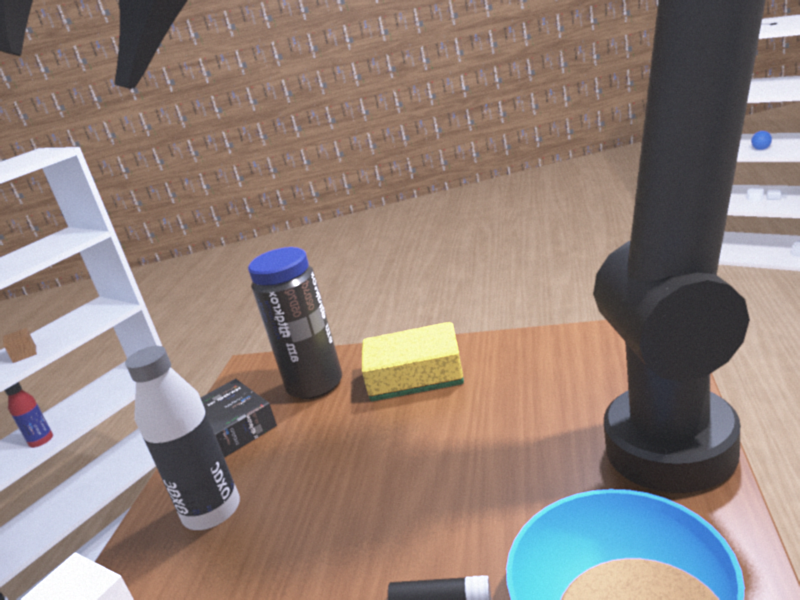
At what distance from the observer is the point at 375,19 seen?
313.2 cm

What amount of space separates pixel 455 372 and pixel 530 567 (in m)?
0.25

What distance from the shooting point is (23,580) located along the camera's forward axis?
5.313ft

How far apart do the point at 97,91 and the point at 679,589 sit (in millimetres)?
3321

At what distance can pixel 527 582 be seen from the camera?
0.43 m

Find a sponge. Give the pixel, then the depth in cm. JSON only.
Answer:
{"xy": [411, 362], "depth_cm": 65.3}

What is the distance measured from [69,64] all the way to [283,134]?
3.139 ft

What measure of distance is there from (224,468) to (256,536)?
0.06 meters

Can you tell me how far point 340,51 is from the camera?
3.17 meters

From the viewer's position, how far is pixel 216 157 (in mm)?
3274

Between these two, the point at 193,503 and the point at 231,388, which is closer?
the point at 193,503

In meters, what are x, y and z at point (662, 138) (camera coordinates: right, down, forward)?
(0.155, -0.095, 0.409)

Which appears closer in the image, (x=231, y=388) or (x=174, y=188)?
(x=231, y=388)

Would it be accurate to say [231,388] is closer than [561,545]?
No

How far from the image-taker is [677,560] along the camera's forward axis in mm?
431

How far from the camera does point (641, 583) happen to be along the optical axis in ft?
0.92

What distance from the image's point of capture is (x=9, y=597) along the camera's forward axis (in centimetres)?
157.9

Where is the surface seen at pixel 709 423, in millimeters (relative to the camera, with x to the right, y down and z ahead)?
(223, 89, 499)
